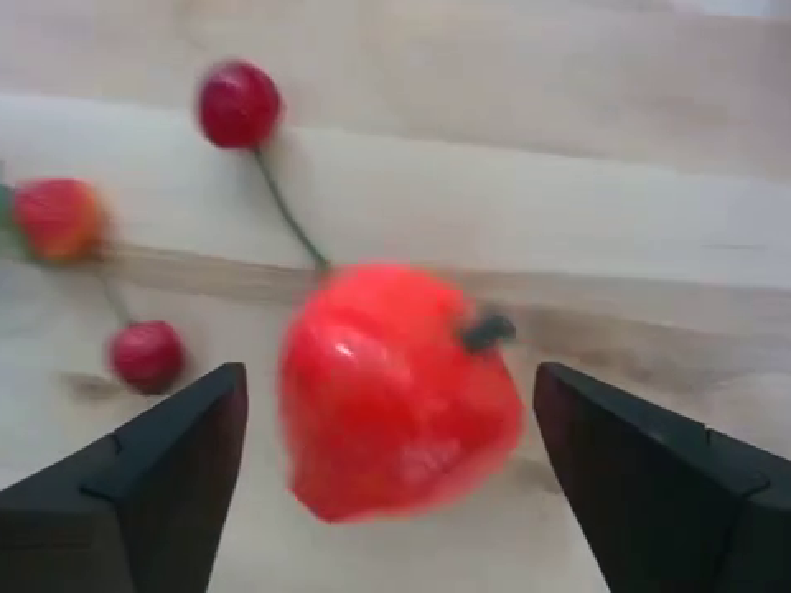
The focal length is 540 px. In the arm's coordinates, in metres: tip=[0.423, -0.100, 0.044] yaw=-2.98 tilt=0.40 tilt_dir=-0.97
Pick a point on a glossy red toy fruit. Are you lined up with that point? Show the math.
Glossy red toy fruit: pixel (394, 391)
Going straight down, the gripper lands at: (410, 377)
Gap right in the image ≈ -0.004 m
Gap up in the image ≈ -0.003 m
Image right, in the arm's axes = (cos(yaw), sin(yaw)) = (cos(-2.98), sin(-2.98)) = (-0.987, -0.161)
Image up, in the arm's axes = (-sin(yaw), cos(yaw)) = (0.161, -0.987)
Move = gap right × image right + gap up × image up = -0.004 × (-0.987, -0.161) + (-0.003) × (0.161, -0.987) = (0.003, 0.004) m
Target = tip + move = (0.423, -0.100) + (0.003, 0.004) = (0.426, -0.096) m
Distance to move = √(0.003² + 0.004²) = 0.005 m
Lined up (within 0.02 m)? 0.005 < 0.02, so yes
